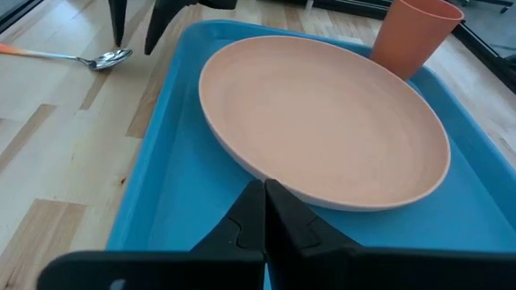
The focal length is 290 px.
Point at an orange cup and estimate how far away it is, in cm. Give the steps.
Position in the image: (422, 19)
Opposite edges: (387, 16), (436, 47)
Apparent size = √((436 - 387)² + (47 - 16)²) = 58 px
True size ≈ 7.5 cm
Distance from the camera = focal length × true size / apparent size = 290 × 7.5 / 58 = 37.5 cm
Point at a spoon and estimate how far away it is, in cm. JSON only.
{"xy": [113, 57], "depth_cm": 38.1}
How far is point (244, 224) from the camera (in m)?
0.07
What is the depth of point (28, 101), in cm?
32.0
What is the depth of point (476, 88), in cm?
48.1
